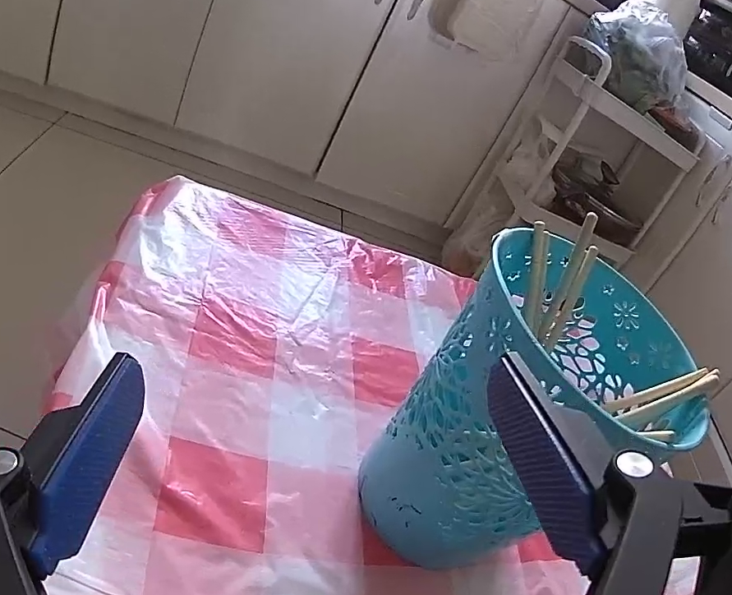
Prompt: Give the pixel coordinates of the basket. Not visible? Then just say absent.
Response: (x=448, y=472)

